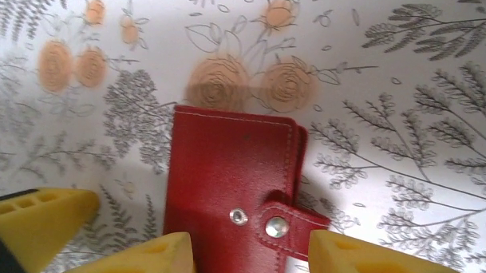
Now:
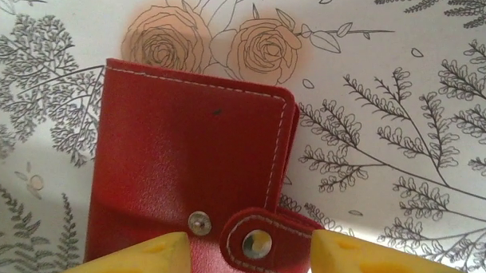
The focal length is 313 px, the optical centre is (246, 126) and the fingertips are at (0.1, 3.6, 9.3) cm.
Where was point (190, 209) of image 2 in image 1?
[231, 206]
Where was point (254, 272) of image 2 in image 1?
[277, 249]
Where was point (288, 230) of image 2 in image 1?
[298, 217]
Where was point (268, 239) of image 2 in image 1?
[284, 224]
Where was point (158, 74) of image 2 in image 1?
[206, 113]
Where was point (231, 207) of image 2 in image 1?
[259, 204]
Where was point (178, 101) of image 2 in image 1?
[219, 131]
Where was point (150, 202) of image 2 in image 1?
[204, 202]
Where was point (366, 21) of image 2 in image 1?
[357, 61]
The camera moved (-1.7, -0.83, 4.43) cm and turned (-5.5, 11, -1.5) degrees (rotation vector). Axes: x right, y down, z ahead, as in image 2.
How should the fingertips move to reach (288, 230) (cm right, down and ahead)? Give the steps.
Match in image 1: (298, 217)
Lens distortion: small
With the camera's turn undone = (298, 217) rotated by (5.5, -11, 1.5) degrees = (235, 185)
Parallax in x = 235 - 288 = -53 px
Pixels from centre = 235 - 246 = -11 px
Depth = (focal length * move right - pixels from centre * move ahead) / parallax = (313 * (-1.7) - (-11) * 4.43) / (-53) = (-532.1 - (-48.73)) / (-53) = -483.37 / (-53) = 9.1 cm
Right of the camera = (x - centre x) * depth / focal length = (288 - 246) * 9.1 / 313 = 1.2 cm
Down from the camera = (y - centre y) * depth / focal length = (230 - 126) * 9.1 / 313 = 3.0 cm
Offset = (right, down, depth) - fingertips = (1.2, 3.0, 9.1) - (0.1, 3.6, 9.3) = (1.1, -0.6, -0.2) cm
Between the fingers? yes
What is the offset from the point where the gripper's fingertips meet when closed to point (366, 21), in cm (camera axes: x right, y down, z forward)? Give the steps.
Match in image 1: (357, 61)
Lens distortion: small
With the camera's turn undone = (357, 61) rotated by (5.5, -11, 1.5) degrees = (297, 35)
Parallax in x = 297 - 366 = -69 px
Pixels from centre = 297 - 246 = 51 px
Depth = (focal length * move right - pixels from centre * move ahead) / parallax = (313 * (-1.7) - 51 * 4.43) / (-69) = (-532.1 - 225.93) / (-69) = -758.03 / (-69) = 11.0 cm
Right of the camera = (x - centre x) * depth / focal length = (366 - 246) * 11.0 / 313 = 4.2 cm
Down from the camera = (y - centre y) * depth / focal length = (21 - 126) * 11.0 / 313 = -3.7 cm
Offset = (right, down, depth) - fingertips = (4.2, -3.7, 11.0) - (0.1, 3.6, 9.3) = (4.1, -7.3, 1.7) cm
Between the fingers? no
